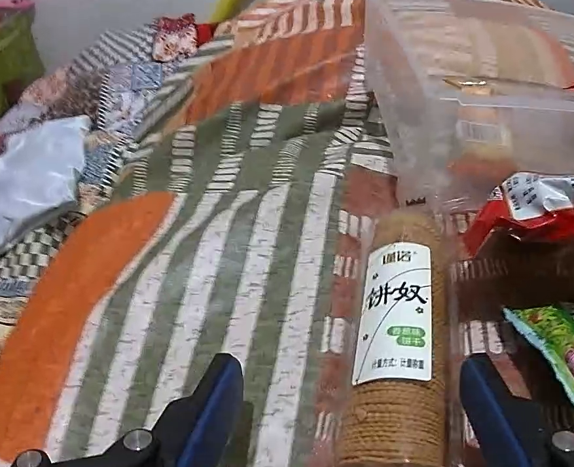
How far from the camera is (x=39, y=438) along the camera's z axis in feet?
0.427

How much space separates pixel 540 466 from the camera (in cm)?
5.7

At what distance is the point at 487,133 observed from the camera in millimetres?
153

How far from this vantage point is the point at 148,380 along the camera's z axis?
15.1 centimetres

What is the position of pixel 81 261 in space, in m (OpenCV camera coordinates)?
(-0.126, 0.015, 0.222)

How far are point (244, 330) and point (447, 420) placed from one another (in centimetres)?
9.0

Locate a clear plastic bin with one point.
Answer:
(515, 97)

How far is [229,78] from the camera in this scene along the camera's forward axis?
0.375 metres

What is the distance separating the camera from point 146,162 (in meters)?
0.319

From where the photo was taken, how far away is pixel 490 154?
0.534ft

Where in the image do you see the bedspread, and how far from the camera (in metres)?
(194, 255), 0.193 metres

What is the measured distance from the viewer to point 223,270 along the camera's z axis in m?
0.188

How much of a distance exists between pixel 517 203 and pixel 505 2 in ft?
0.711

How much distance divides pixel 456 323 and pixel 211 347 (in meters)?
0.102

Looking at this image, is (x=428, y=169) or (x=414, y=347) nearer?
(x=414, y=347)

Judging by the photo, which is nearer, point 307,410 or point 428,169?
point 307,410

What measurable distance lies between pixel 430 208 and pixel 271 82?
198 mm

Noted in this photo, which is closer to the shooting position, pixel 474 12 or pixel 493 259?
pixel 493 259

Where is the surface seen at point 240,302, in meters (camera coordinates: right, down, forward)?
(-0.021, 0.030, 0.175)
